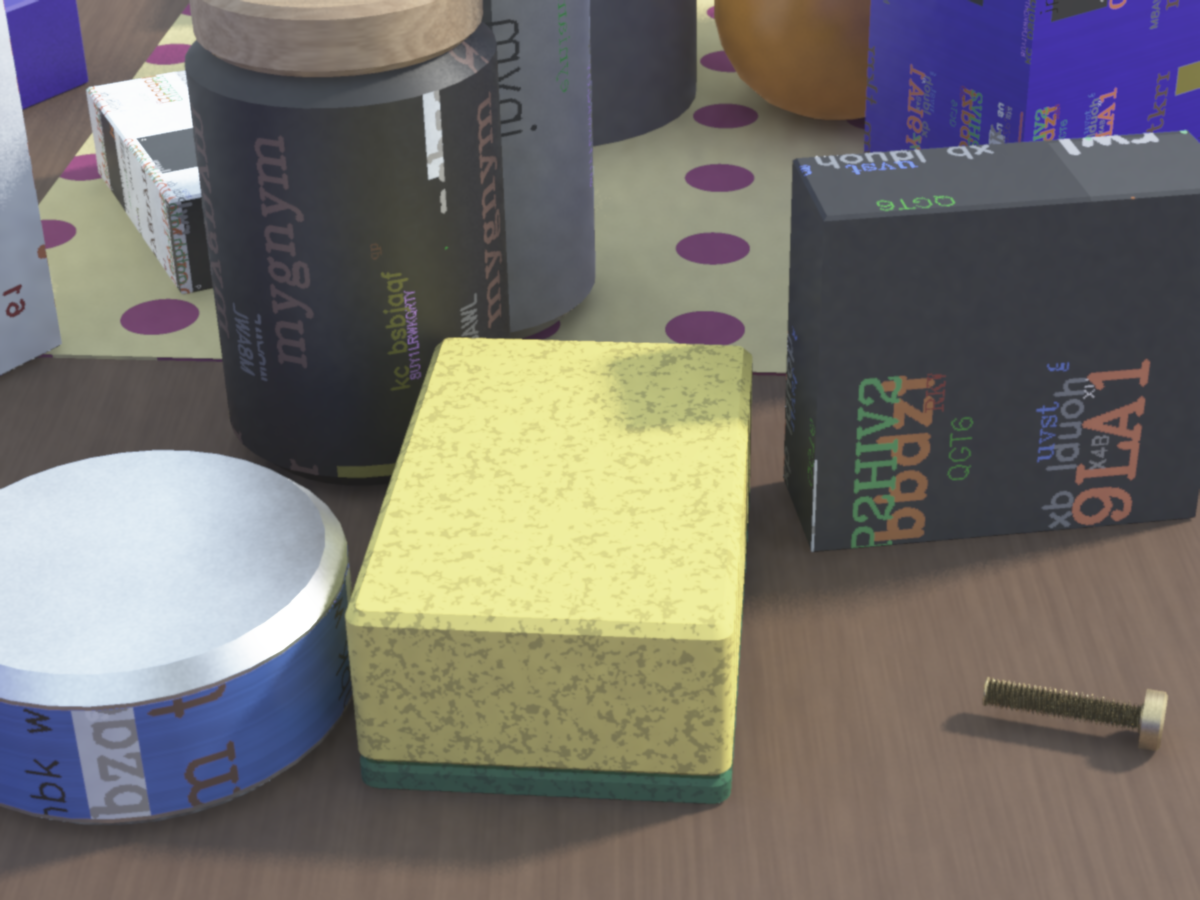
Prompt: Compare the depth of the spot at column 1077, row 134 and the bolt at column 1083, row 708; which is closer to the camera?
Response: the bolt at column 1083, row 708

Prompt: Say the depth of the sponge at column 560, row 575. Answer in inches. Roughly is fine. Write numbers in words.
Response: fifteen inches

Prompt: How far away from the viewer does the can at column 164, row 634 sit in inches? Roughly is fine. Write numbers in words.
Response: fifteen inches

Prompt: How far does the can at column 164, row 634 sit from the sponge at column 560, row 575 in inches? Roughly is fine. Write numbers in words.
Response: three inches

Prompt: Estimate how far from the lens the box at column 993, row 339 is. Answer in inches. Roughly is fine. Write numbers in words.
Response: eighteen inches

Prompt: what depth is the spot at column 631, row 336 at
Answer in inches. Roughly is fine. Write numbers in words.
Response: twenty-two inches

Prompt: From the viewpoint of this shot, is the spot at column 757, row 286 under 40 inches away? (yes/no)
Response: yes

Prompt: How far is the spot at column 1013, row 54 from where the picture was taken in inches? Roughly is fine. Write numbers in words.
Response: twenty inches

